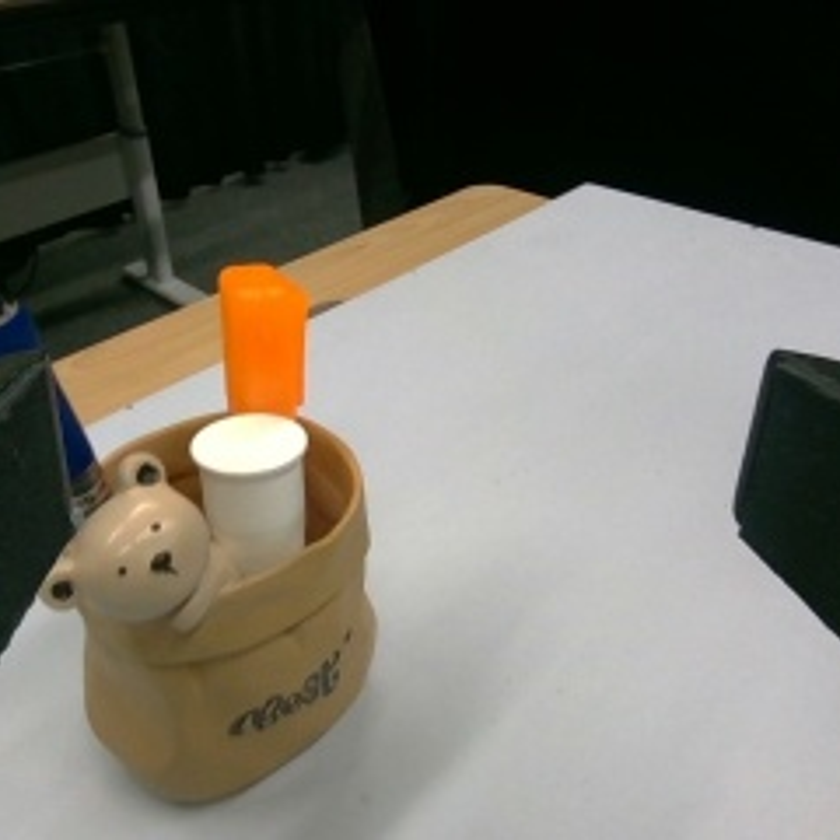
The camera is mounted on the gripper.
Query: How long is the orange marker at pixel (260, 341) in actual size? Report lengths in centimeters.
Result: 3.7
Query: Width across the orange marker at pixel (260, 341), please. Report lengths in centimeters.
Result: 2.1
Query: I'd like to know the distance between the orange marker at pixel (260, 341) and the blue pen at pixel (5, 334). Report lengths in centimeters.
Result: 6.3
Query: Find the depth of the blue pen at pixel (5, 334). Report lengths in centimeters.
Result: 13.5
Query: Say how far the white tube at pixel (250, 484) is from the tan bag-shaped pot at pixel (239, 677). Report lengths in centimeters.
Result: 4.9
